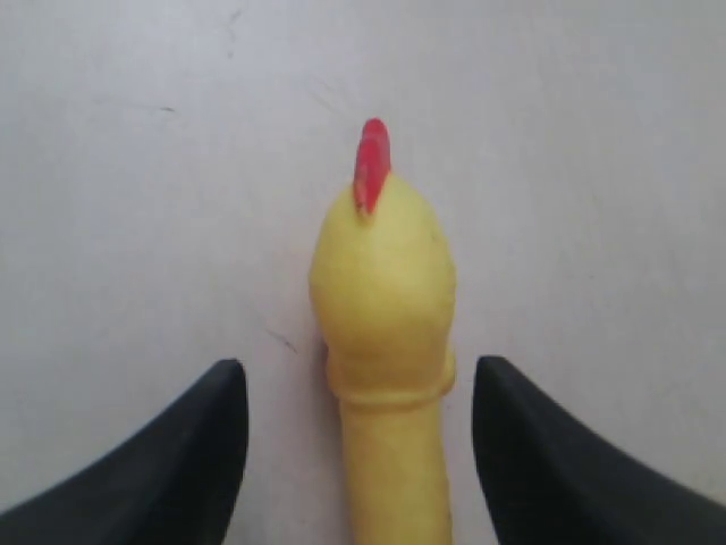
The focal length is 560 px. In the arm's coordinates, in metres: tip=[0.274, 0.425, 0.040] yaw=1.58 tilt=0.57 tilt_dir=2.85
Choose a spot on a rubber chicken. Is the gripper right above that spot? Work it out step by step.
Rubber chicken: at (383, 271)
Where the gripper would land: (346, 392)
Error right in the image ≈ 0.005 m
Error up in the image ≈ 0.027 m
Image right, in the arm's axes = (cos(yaw), sin(yaw)) = (cos(1.58), sin(1.58)) = (-0.009, 1.000)
Image up, in the arm's axes = (-sin(yaw), cos(yaw)) = (-1.000, -0.009)
Move = error right · image right + error up · image up = 0.005 · (-0.009, 1.000) + 0.027 · (-1.000, -0.009) = (-0.027, 0.005) m
Target = tip + move = (0.274, 0.425) + (-0.027, 0.005) = (0.247, 0.430) m
Distance to move = √((-0.027)² + 0.005²) = 0.027 m
Lined up (within 0.02 m)? 0.027 ≥ 0.02, so no
